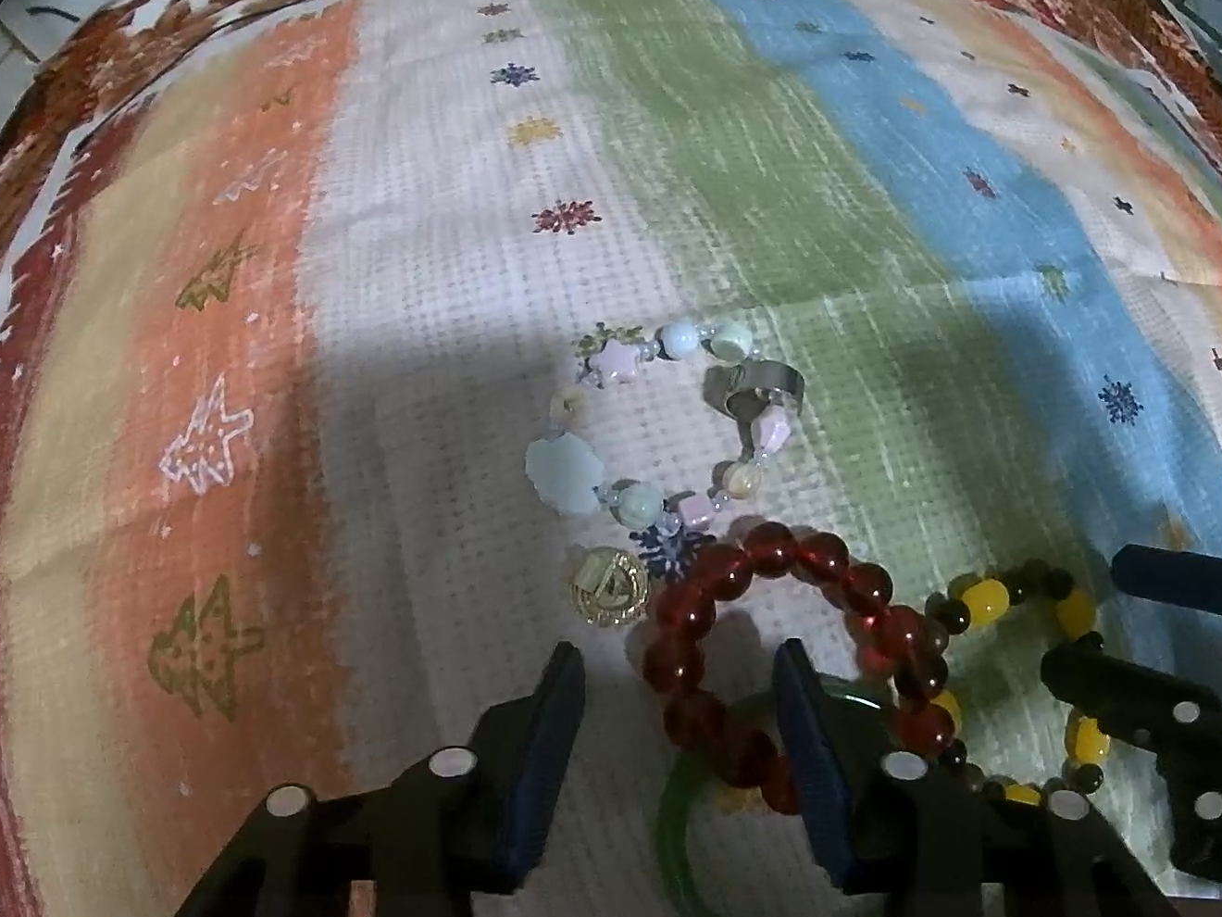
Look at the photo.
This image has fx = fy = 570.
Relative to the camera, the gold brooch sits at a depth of 13 centimeters.
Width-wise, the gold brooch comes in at 2 centimeters.
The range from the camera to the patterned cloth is 12 centimeters.
